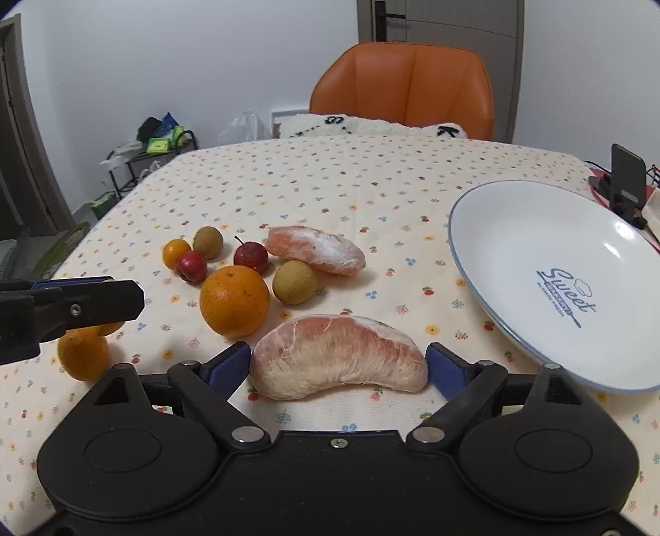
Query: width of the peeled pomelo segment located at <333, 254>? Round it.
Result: approx. 1 in
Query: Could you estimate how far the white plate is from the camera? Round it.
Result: approx. 7 in
